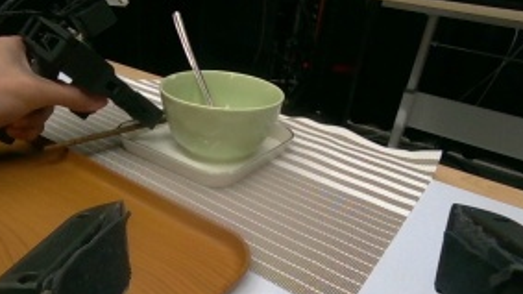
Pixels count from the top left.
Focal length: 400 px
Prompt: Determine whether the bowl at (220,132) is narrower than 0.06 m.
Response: no

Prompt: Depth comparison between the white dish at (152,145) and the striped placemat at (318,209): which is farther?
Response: the white dish

